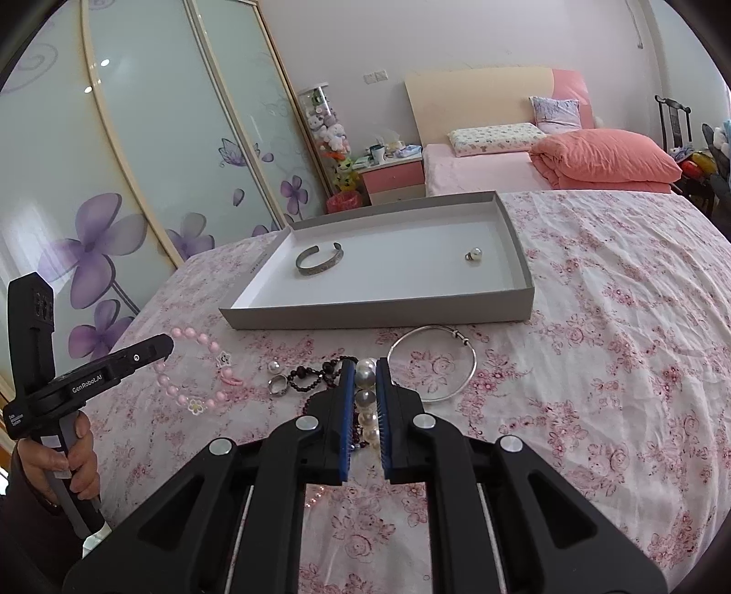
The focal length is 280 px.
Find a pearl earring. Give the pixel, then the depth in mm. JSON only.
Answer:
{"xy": [473, 255], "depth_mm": 280}

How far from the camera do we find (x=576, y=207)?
0.31 metres

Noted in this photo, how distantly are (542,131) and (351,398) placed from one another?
2128 mm

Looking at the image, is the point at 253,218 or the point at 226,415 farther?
the point at 253,218

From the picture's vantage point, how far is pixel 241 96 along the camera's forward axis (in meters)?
1.29

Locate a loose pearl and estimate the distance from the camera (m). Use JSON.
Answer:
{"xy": [273, 366], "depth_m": 0.244}

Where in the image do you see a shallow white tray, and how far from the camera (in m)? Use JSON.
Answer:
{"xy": [375, 315], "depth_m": 0.241}

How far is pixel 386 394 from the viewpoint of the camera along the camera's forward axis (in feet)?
0.29

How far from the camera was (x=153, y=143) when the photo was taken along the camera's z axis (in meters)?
0.80

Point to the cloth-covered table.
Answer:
[617,320]

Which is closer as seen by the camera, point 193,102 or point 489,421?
point 489,421

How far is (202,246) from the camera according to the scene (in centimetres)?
110.9

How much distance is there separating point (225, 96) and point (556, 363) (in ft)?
5.86

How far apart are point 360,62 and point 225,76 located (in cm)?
103.8

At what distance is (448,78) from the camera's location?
152.6 centimetres

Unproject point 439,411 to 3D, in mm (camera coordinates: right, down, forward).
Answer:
(50, 78, 175)

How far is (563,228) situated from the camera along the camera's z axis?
0.28 meters

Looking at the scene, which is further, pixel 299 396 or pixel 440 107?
pixel 440 107

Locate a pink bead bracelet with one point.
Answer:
[196, 375]

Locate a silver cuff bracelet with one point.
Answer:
(319, 261)

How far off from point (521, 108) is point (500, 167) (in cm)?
86.7

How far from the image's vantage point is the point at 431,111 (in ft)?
5.63

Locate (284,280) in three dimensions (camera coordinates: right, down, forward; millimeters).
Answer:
(-109, -21, 371)
